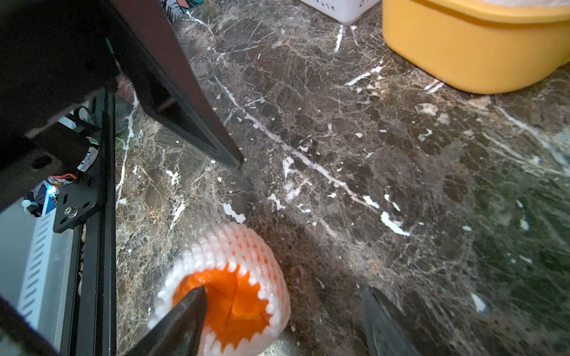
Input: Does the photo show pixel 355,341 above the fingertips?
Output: No.
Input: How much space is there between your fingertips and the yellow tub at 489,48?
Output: The fingertips are 19.0 cm from the yellow tub at 489,48.
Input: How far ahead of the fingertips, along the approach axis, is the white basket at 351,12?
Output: 22.7 cm more.
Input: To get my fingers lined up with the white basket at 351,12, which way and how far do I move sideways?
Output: Just about 7.7 cm to the right.
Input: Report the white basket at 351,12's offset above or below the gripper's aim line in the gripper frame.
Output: For the arm to point straight at the white basket at 351,12, its up/down shift in gripper coordinates is 15.0 cm up.
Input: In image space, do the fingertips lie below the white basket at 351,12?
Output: Yes.
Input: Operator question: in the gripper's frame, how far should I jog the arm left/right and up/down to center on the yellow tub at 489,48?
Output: The sideways and vertical offset from the gripper's axis to the yellow tub at 489,48 is 13.2 cm to the right and 10.3 cm up.
